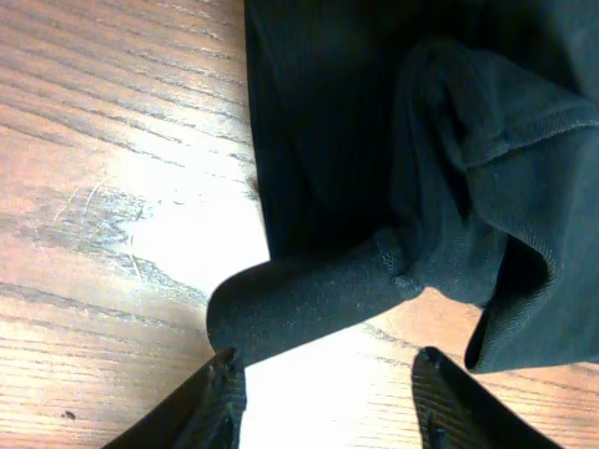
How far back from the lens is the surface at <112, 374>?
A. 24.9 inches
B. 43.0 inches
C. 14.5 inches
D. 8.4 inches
D
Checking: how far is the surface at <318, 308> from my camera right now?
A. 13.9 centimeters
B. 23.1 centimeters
A
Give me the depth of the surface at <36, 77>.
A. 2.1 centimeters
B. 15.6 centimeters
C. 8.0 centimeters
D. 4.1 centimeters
B
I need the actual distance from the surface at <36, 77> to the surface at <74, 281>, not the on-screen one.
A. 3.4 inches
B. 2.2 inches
A
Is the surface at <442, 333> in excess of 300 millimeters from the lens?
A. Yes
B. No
B
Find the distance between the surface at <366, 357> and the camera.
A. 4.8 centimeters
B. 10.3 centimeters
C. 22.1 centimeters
C
